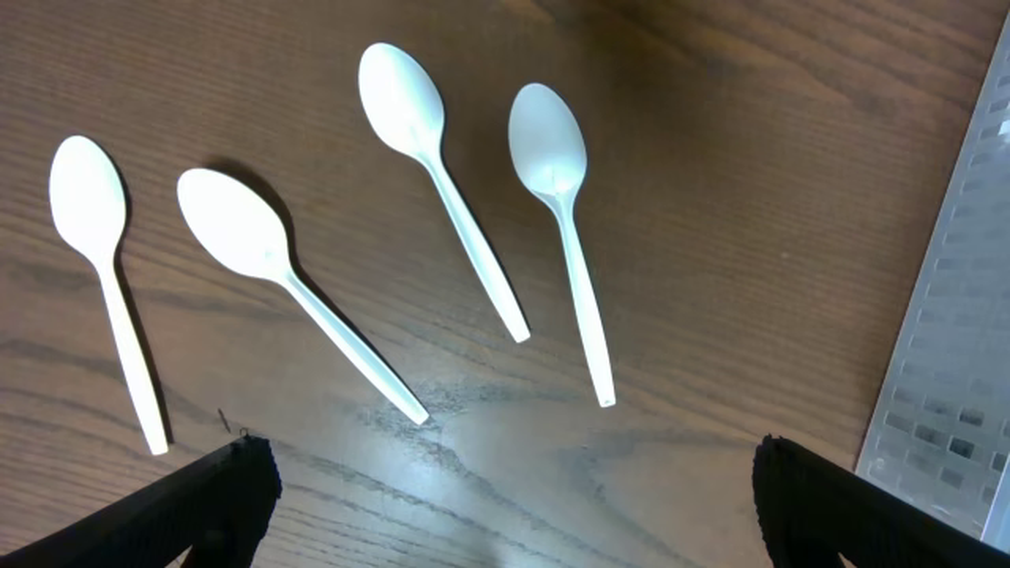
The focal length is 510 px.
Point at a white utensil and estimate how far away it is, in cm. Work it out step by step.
Position in the image: (401, 100)
Opposite edges: (372, 45), (521, 341)
Size in the image = sqrt((521 - 372)^2 + (341 - 45)^2) = 331 px
Real size: about 16.9 cm
Distance = focal length * real size / size in the image = 510 * 16.9 / 331 = 26.0 cm
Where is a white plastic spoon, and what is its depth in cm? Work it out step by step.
Position in the image: (237, 226)
Opposite edges: (184, 173), (427, 417)
Size in the image = sqrt((427 - 184)^2 + (417 - 173)^2) = 344 px
Real size: about 17.5 cm
Distance = focal length * real size / size in the image = 510 * 17.5 / 344 = 25.9 cm
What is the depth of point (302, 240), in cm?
26.3
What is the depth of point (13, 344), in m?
0.265
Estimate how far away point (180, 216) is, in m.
0.262
